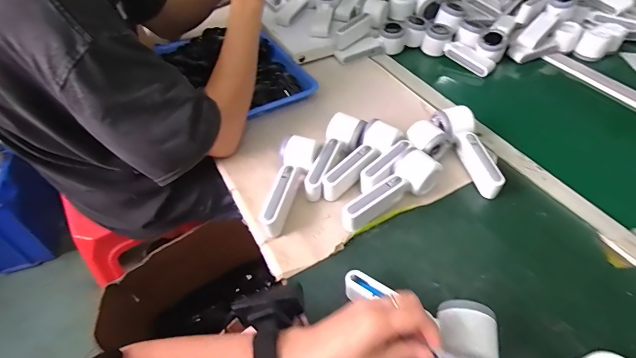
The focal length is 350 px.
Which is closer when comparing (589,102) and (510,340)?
(510,340)

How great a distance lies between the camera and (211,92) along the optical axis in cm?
54.6

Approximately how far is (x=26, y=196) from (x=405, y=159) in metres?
1.311

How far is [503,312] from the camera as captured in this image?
42.1 centimetres

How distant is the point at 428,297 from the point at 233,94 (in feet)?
1.295

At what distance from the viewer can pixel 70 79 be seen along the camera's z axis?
1.403 feet

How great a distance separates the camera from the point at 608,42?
78.5cm

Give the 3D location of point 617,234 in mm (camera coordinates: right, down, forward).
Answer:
(415, 77, 489)

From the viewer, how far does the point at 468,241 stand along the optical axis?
0.489m

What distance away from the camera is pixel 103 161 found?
0.629m

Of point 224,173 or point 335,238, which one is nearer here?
point 335,238

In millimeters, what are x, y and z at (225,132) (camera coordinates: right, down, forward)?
(-142, -72, 542)

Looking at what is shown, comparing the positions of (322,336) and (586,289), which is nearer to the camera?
(322,336)

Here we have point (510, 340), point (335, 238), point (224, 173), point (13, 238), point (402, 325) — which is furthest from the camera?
point (13, 238)

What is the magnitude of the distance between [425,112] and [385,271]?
35.3 cm

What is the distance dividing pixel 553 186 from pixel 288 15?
0.658 meters

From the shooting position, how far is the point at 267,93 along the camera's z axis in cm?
69.6

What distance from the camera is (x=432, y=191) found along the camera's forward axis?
1.753ft

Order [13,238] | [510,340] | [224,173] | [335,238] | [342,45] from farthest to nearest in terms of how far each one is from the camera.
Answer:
[13,238] → [342,45] → [224,173] → [335,238] → [510,340]

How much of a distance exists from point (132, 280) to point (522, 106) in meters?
1.023

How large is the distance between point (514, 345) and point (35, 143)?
724mm

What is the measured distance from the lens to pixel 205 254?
3.289ft

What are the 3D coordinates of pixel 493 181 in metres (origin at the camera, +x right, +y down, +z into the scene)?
(0.255, 0.003, 0.513)
